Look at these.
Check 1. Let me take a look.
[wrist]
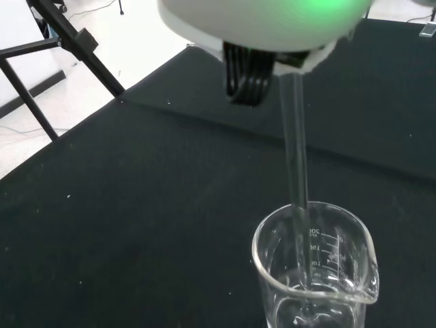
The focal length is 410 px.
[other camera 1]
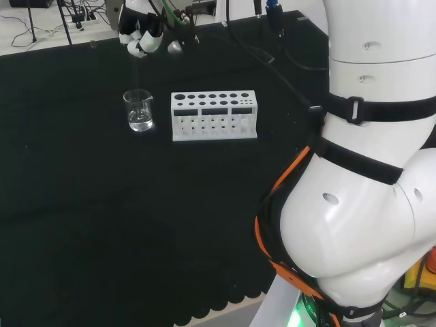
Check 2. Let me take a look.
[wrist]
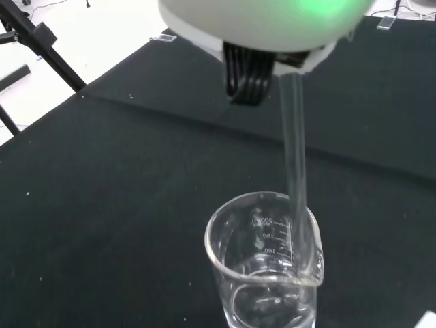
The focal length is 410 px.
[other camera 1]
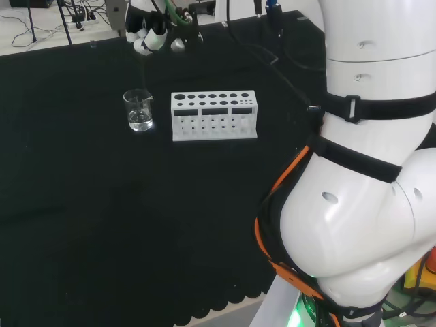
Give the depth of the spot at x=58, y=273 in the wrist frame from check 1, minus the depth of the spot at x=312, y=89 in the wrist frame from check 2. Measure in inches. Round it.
-6 inches

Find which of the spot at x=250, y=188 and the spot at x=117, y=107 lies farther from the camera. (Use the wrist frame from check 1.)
the spot at x=117, y=107

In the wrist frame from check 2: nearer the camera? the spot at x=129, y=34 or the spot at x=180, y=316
the spot at x=180, y=316

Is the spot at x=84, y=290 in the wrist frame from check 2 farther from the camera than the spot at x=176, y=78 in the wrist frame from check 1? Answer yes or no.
no

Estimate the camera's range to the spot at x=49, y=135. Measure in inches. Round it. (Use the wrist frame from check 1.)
42 inches

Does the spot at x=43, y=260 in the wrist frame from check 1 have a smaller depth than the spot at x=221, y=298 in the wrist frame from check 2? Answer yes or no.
no

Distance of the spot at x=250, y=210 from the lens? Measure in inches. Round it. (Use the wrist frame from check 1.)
16 inches

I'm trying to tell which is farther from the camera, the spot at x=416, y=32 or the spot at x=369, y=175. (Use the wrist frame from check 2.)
the spot at x=416, y=32

